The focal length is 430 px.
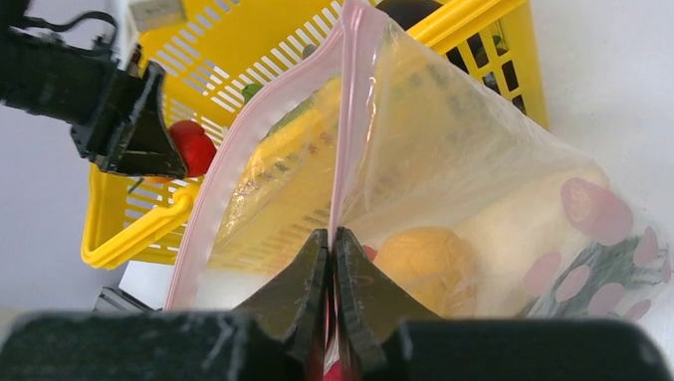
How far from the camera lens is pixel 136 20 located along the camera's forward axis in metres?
0.318

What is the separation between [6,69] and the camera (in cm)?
28.9

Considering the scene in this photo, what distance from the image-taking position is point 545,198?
22.7 cm

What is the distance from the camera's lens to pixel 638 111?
1.288 ft

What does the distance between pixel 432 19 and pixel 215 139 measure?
1.468ft

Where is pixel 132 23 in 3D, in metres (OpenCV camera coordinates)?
(-0.153, -0.126, 0.317)

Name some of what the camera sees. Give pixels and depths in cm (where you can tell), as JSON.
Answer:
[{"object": "white worktop", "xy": [669, 43], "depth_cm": 39.9}, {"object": "clear zip-top bag", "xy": [470, 132]}]

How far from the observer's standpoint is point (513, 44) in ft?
0.944

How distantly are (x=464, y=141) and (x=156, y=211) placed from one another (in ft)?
0.874

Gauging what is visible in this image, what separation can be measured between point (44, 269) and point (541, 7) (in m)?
0.896

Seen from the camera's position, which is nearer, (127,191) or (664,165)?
(664,165)

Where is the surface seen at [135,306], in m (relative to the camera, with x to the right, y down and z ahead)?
(-0.349, 0.202, 0.740)

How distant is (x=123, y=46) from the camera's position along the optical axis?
32.2cm

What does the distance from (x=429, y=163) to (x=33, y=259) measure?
835mm

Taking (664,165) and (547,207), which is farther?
(664,165)

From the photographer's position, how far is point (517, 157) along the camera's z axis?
0.665ft

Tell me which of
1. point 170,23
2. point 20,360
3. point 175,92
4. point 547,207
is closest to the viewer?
point 20,360

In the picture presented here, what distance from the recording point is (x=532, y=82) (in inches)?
13.09
